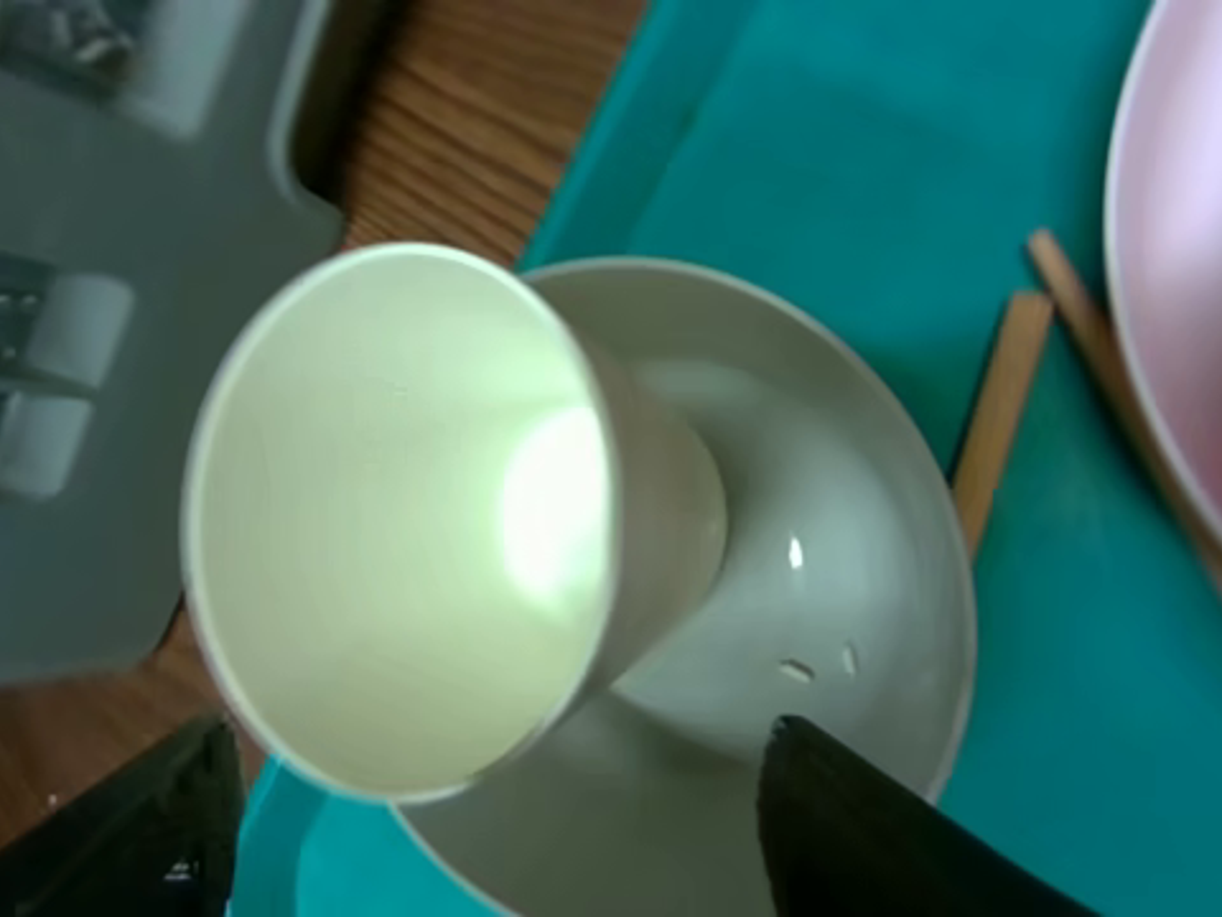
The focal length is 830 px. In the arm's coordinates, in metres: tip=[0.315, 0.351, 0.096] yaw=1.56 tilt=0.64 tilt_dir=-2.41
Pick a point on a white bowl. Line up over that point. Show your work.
White bowl: at (838, 587)
Spot straight below the gripper: (698, 627)
Error right in the image ≈ 0.029 m
Error up in the image ≈ 0.010 m
Image right, in the arm's axes = (cos(yaw), sin(yaw)) = (cos(1.56), sin(1.56)) = (0.011, 1.000)
Image up, in the arm's axes = (-sin(yaw), cos(yaw)) = (-1.000, 0.011)
Move = error right × image right + error up × image up = 0.029 × (0.011, 1.000) + 0.010 × (-1.000, 0.011) = (-0.010, 0.029) m
New position = tip + move = (0.315, 0.351) + (-0.010, 0.029) = (0.305, 0.380) m
Distance to move = √((-0.010)² + 0.029²) = 0.031 m
Lined up to begin with (within 0.02 m)? 0.031 ≥ 0.02, so no
